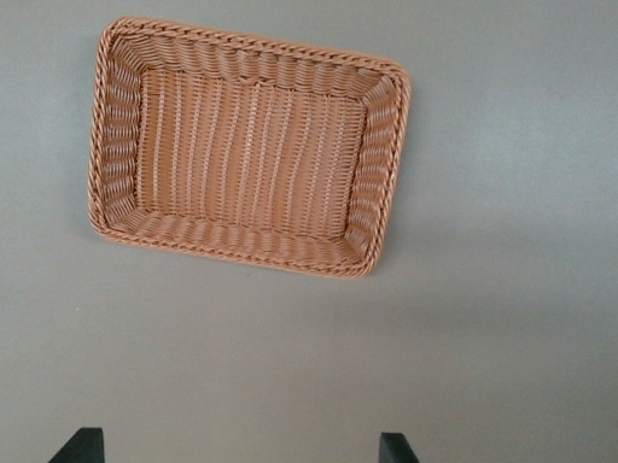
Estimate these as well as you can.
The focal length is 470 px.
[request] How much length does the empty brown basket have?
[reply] ~34.7 cm.
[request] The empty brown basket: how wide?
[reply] ~24.4 cm.
